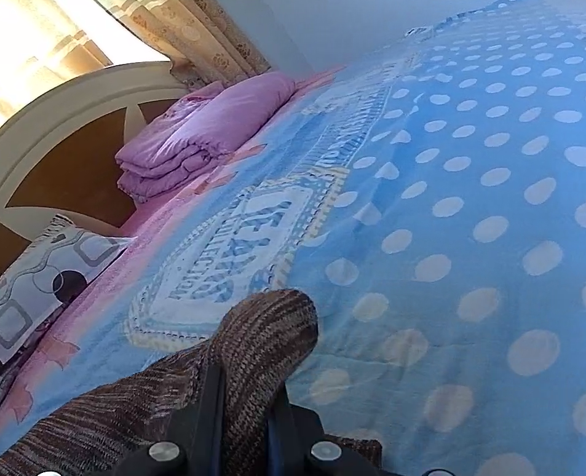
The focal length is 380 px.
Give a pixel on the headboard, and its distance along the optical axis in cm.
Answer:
(2, 201), 89.1 cm

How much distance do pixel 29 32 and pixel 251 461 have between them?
1.573 meters

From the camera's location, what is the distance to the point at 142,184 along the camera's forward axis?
1.147 metres

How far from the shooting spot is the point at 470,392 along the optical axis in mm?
177

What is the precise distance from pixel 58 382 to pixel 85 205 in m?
0.807

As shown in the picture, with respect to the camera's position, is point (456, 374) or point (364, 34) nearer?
point (456, 374)

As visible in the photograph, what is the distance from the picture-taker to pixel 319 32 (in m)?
2.055

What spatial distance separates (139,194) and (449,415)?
47.17 inches

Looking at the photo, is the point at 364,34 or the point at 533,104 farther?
the point at 364,34

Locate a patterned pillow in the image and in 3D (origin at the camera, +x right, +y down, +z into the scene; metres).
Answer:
[32,299], at (-0.556, 0.122, 0.665)

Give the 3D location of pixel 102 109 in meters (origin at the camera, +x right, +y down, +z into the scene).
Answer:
(-0.656, -0.480, 1.172)

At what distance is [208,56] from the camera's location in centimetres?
148.6

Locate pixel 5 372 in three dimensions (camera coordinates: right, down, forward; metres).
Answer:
(-0.592, 0.270, 0.580)

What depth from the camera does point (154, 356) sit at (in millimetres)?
380

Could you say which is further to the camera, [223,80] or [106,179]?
[223,80]

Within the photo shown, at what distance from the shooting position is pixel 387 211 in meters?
0.364

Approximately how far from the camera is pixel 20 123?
0.945 metres

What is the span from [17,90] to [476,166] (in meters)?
1.357

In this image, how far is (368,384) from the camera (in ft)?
0.731

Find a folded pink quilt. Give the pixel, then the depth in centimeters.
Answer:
[198, 133], 96.7 centimeters
